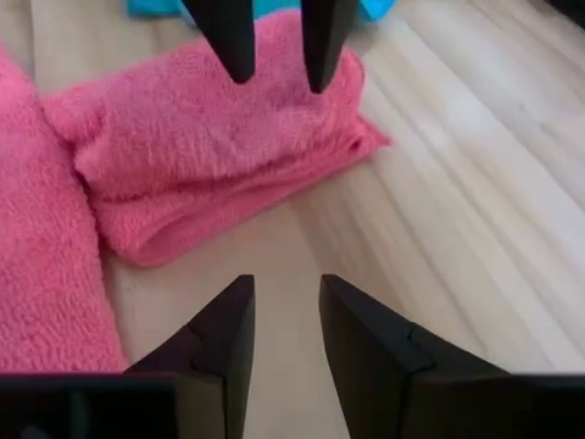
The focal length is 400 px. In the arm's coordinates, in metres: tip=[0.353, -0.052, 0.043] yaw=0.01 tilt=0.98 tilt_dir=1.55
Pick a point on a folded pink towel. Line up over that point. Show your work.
Folded pink towel: pixel (222, 145)
Spot straight below the gripper: (276, 347)
Offset right in the picture: about -0.024 m
Offset up in the picture: about 0.081 m
Picture right, in the arm's axes = (cos(yaw), sin(yaw)) = (cos(0.01), sin(0.01)) = (1.000, 0.010)
Picture up, in the arm's axes = (-sin(yaw), cos(yaw)) = (-0.010, 1.000)
Move = offset right * picture right + offset up * picture up = -0.024 * (1.000, 0.010) + 0.081 * (-0.010, 1.000) = (-0.025, 0.081) m
New position = tip + move = (0.353, -0.052) + (-0.025, 0.081) = (0.328, 0.029) m
Distance to move = sqrt((-0.025)^2 + 0.081^2) = 0.085 m
Lined up before moving (within 0.02 m)? 0.085 >= 0.02, so no
